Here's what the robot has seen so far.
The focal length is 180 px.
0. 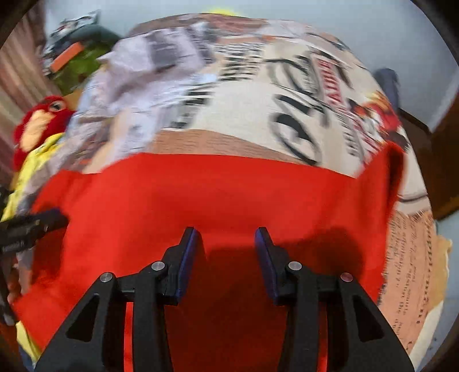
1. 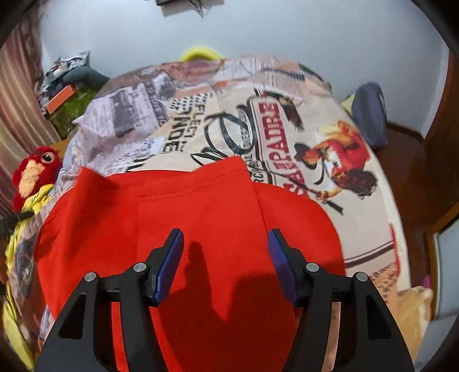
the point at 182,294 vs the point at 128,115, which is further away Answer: the point at 128,115
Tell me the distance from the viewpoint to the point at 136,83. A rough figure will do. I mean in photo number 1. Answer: 410 millimetres
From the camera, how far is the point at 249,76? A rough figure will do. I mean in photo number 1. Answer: 386 millimetres
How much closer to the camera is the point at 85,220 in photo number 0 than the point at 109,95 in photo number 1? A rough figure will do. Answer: 244 millimetres
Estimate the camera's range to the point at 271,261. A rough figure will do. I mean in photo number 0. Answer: 79 millimetres
